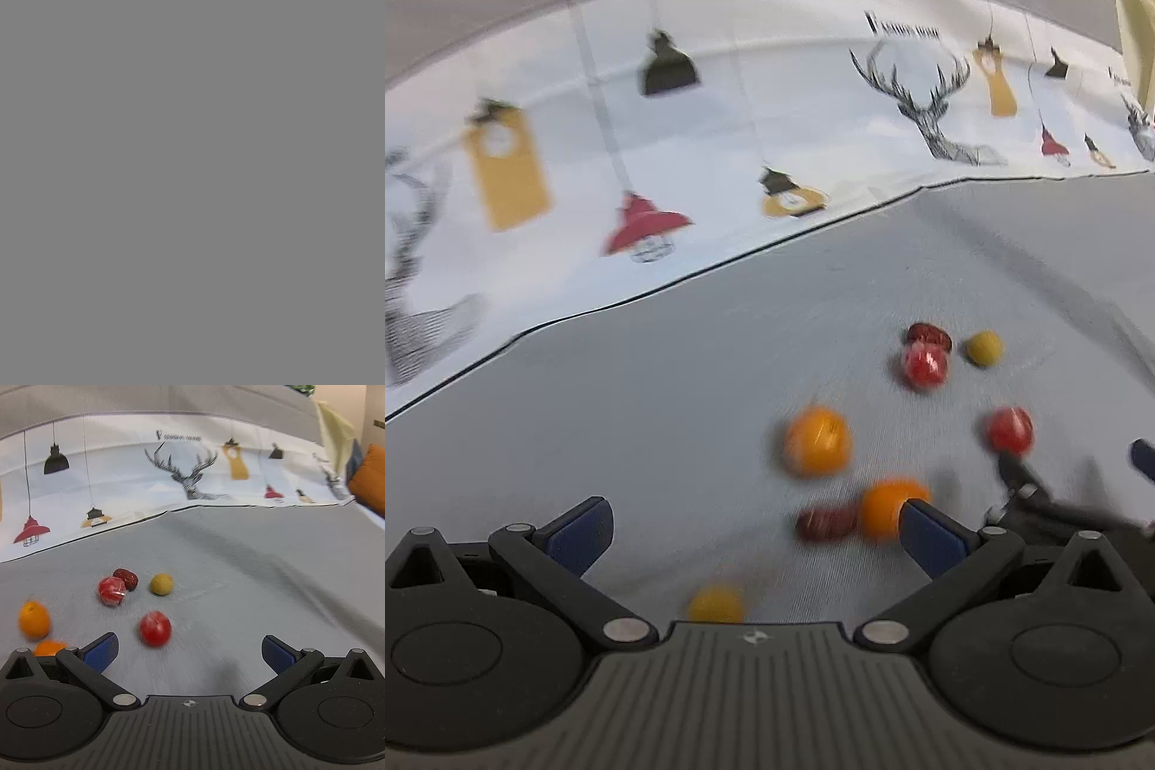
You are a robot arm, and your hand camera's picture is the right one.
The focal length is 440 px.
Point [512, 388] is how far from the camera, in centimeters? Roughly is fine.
28 centimeters.
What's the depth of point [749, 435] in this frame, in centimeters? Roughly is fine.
27 centimeters.
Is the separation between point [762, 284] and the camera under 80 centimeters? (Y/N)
Y.
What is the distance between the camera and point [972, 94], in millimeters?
445 millimeters.
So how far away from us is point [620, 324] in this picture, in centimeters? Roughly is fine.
31 centimeters.
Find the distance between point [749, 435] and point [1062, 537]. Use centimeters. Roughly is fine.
18 centimeters.
